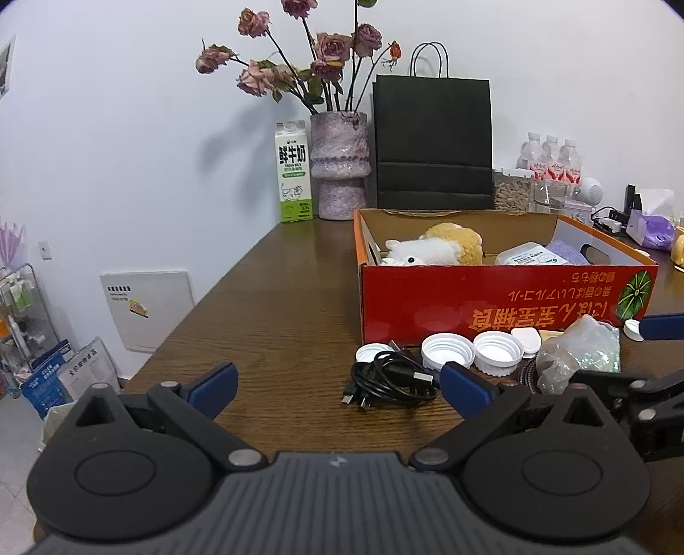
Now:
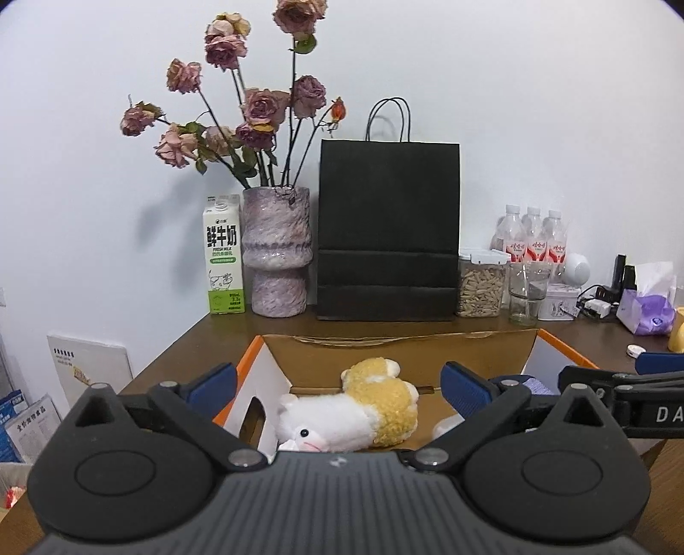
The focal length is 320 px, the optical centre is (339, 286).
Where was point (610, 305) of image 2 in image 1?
[621, 225]
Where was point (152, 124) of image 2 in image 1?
[225, 63]
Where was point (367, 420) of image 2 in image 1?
[452, 251]
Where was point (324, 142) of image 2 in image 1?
[379, 77]
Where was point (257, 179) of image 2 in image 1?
[324, 106]
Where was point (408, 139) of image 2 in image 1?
[447, 76]
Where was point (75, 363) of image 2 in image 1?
[131, 296]
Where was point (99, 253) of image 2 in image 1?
[160, 186]
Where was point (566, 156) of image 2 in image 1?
[579, 96]
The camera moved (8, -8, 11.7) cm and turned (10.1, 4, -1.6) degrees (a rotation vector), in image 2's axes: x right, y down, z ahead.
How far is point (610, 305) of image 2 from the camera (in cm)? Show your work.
Match in image 1: (621, 225)
Lens distortion: too large to triangulate
Depth by eye ≈ 55.3 cm
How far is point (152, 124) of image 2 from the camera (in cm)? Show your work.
Match in image 1: (225, 63)
Lens distortion: too large to triangulate
Depth by eye ≈ 46.1 cm
